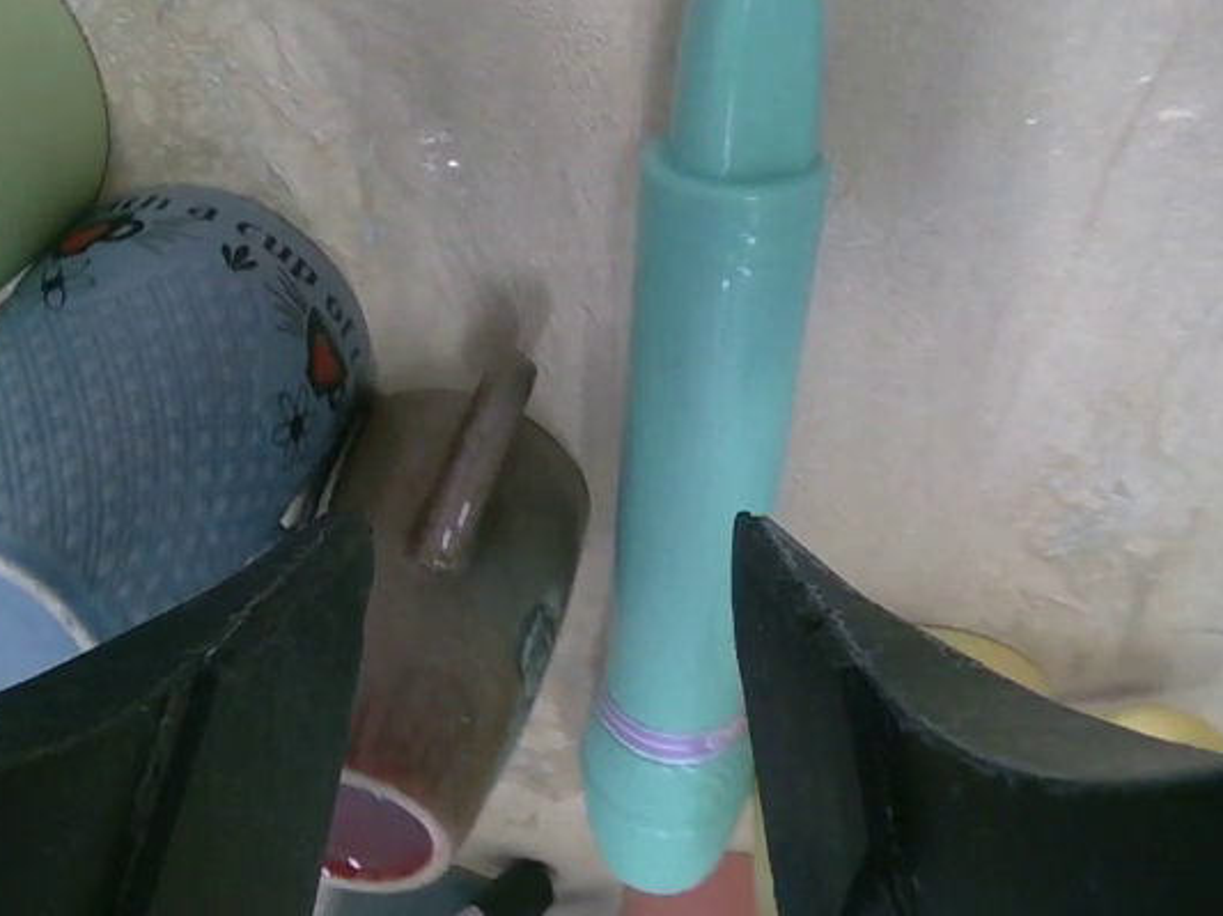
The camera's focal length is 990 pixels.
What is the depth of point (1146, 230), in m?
0.18
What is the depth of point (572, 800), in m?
0.31
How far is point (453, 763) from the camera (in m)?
0.17
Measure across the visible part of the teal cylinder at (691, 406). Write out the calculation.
Real span ≈ 3.0 cm
Endpoints: (630, 400), (790, 416)
Apparent span = √((790 - 630)² + (416 - 400)²) = 161 px
